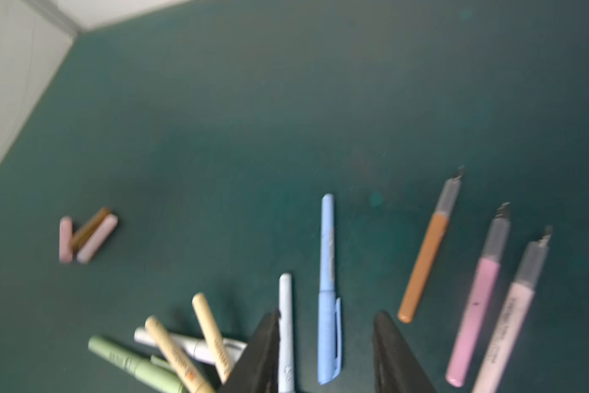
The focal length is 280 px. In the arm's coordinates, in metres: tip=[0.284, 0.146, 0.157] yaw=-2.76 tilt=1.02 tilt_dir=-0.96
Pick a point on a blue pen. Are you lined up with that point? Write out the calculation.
Blue pen: pixel (329, 344)
Spot straight below the gripper: (389, 332)
Error right in the image ≈ -0.044 m
Error up in the image ≈ -0.007 m
Image right, in the arm's axes = (cos(yaw), sin(yaw)) = (cos(-2.76), sin(-2.76)) = (-0.928, -0.372)
Image up, in the arm's axes = (-sin(yaw), cos(yaw)) = (0.372, -0.928)
Move = error right × image right + error up × image up = -0.044 × (-0.928, -0.372) + (-0.007) × (0.372, -0.928) = (0.038, 0.023) m
Goal = tip + move = (0.284, 0.146) + (0.038, 0.023) = (0.322, 0.169) m
Length of the move = √(0.038² + 0.023²) = 0.044 m
Lined up (within 0.02 m)? 0.044 ≥ 0.02, so no
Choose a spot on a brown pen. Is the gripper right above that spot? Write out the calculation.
Brown pen: pixel (438, 223)
Spot straight below the gripper: (389, 332)
Error right in the image ≈ 0.049 m
Error up in the image ≈ 0.070 m
Image right, in the arm's axes = (cos(yaw), sin(yaw)) = (cos(-2.76), sin(-2.76)) = (-0.928, -0.372)
Image up, in the arm's axes = (-sin(yaw), cos(yaw)) = (0.372, -0.928)
Move = error right × image right + error up × image up = 0.049 × (-0.928, -0.372) + 0.070 × (0.372, -0.928) = (-0.019, -0.083) m
Goal = tip + move = (0.284, 0.146) + (-0.019, -0.083) = (0.265, 0.063) m
Length of the move = √((-0.019)² + (-0.083)²) = 0.085 m
Lined up (within 0.02 m)? 0.085 ≥ 0.02, so no
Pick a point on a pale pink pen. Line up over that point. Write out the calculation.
Pale pink pen: pixel (104, 230)
Spot straight below the gripper: (389, 332)
Error right in the image ≈ -0.340 m
Error up in the image ≈ 0.108 m
Image right, in the arm's axes = (cos(yaw), sin(yaw)) = (cos(-2.76), sin(-2.76)) = (-0.928, -0.372)
Image up, in the arm's axes = (-sin(yaw), cos(yaw)) = (0.372, -0.928)
Move = error right × image right + error up × image up = -0.340 × (-0.928, -0.372) + 0.108 × (0.372, -0.928) = (0.356, 0.026) m
Goal = tip + move = (0.284, 0.146) + (0.356, 0.026) = (0.640, 0.172) m
Length of the move = √(0.356² + 0.026²) = 0.357 m
Lined up to begin with (within 0.02 m)? 0.357 ≥ 0.02, so no
